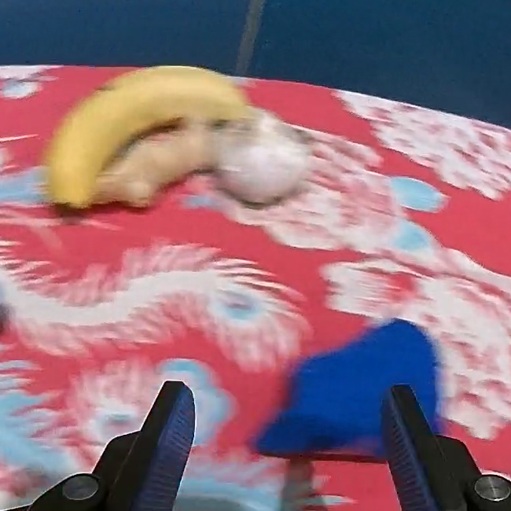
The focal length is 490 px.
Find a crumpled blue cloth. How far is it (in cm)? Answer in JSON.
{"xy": [358, 400], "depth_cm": 18.3}
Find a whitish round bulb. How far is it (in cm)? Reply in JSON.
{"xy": [264, 164], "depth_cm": 24.9}
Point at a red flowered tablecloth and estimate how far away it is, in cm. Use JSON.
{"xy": [162, 282], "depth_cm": 22.7}
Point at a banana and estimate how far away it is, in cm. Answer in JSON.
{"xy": [130, 125], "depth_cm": 26.0}
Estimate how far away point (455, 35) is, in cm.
49.5
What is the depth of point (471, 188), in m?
0.336
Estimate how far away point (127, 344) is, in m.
0.203
